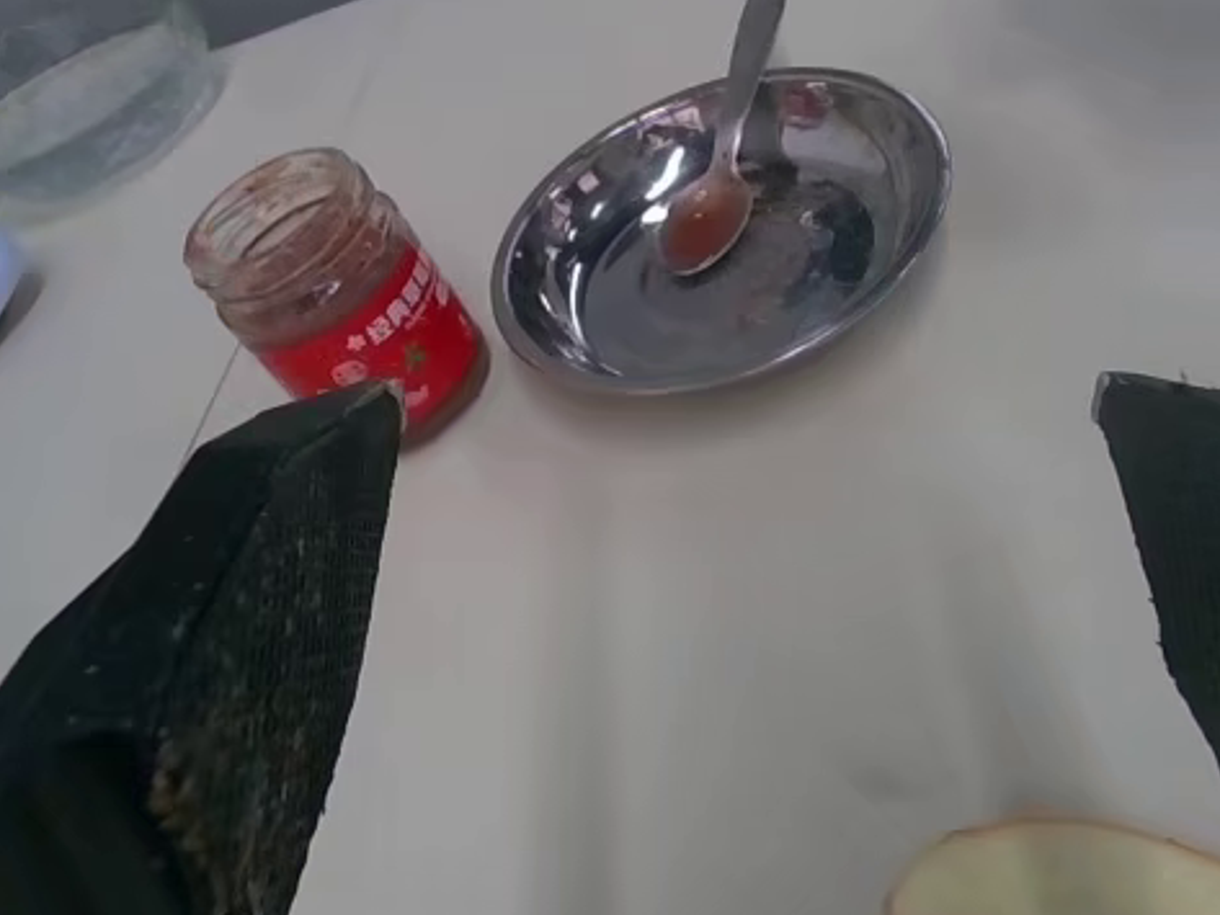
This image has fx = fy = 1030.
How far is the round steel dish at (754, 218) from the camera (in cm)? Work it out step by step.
Physical size ≈ 13.9 cm
Endpoints: (501, 332), (941, 134)
Size in the image = √((941 − 501)² + (332 − 134)²) = 482 px
Distance = focal length × physical size / size in the image = 1030 × 13.9 / 482 = 29.7 cm
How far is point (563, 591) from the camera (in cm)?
25.4
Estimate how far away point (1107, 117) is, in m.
0.306
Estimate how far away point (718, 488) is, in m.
0.259
